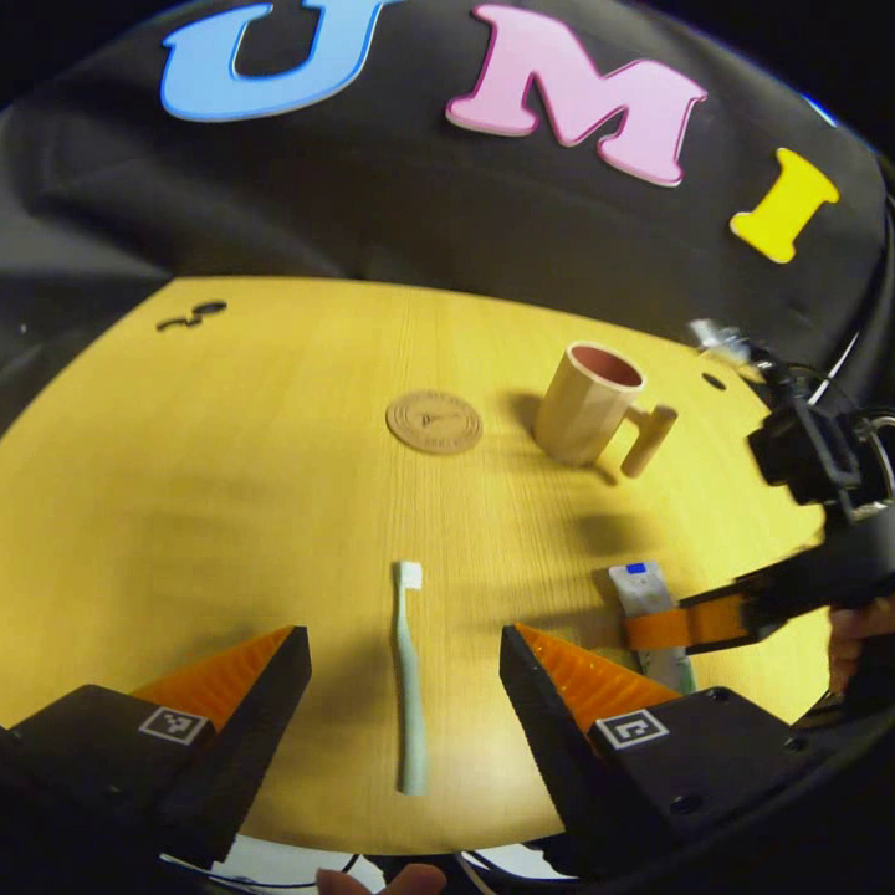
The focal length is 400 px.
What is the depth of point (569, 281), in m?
0.55
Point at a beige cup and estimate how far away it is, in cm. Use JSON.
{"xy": [596, 383], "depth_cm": 27.9}
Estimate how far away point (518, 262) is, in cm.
53.4
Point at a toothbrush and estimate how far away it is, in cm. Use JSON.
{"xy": [408, 569], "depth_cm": 25.0}
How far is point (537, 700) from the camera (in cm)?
9.2
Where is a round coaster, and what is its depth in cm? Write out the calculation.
Location: (436, 424)
Endpoints: (386, 417), (482, 426)
Size in the image = √((482 − 386)² + (426 − 417)²) = 96 px
True size ≈ 9.0 cm
Depth = focal length × true size / size in the image = 400 × 9.0 / 96 = 37.5 cm
